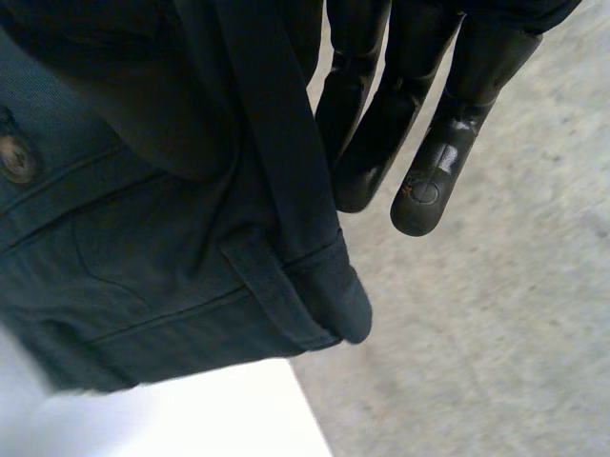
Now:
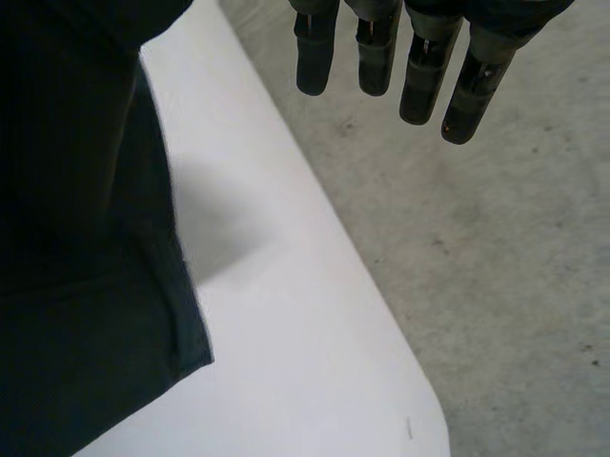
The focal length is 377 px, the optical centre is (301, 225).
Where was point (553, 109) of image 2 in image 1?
[439, 318]
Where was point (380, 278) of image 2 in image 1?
[327, 431]
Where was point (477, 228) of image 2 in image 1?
[394, 400]
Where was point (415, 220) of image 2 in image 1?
[350, 388]
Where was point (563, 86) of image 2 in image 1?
[444, 303]
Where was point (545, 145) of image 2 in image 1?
[437, 343]
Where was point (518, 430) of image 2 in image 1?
out of view
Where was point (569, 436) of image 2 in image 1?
out of view
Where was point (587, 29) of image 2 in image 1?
[454, 268]
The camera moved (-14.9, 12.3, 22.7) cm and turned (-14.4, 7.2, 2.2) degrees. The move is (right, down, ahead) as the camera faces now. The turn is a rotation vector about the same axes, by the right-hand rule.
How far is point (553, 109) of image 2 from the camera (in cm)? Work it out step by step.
Same point in image 1: (439, 318)
Lens distortion: small
Without the rotation = (439, 318) rotated by (14.4, -7.2, -2.2) degrees = (386, 216)
Disparity in x = 386 - 553 = -167 px
Pixels from centre = 386 - 301 = 85 px
Depth = (focal length * move right - pixels from centre * move ahead) / disparity = (377 * (-14.9) - 85 * 22.7) / (-167) = (-5617.3 - 1929.5) / (-167) = -7546.8 / (-167) = 45.2 cm
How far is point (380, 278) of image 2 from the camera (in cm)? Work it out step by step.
Same point in image 1: (327, 431)
Lens distortion: small
Without the rotation = (327, 431) rotated by (14.4, -7.2, -2.2) degrees = (285, 320)
Disparity in x = 285 - 380 = -95 px
Pixels from centre = 285 - 301 = -16 px
Depth = (focal length * move right - pixels from centre * move ahead) / disparity = (377 * (-14.9) - (-16) * 22.7) / (-95) = (-5617.3 - (-363.2)) / (-95) = -5254.1 / (-95) = 55.3 cm
